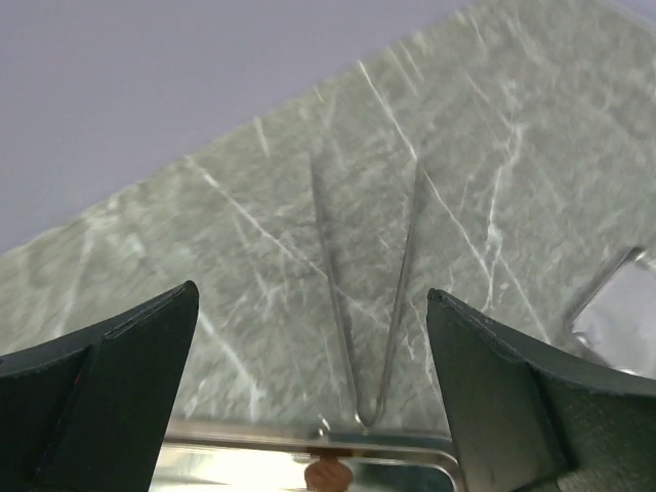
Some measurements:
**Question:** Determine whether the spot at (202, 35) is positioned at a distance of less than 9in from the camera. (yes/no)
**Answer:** No.

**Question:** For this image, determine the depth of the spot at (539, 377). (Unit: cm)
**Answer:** 7.3cm from the camera.

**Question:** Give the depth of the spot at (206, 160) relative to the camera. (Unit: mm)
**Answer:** 442mm, roughly.

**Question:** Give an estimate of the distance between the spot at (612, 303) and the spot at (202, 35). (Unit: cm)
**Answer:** Around 44.3cm, point to point.

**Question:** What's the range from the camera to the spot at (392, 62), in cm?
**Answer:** It's about 49.8cm away.

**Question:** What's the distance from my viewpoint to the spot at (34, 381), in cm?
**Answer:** Somewhere near 6.8cm.

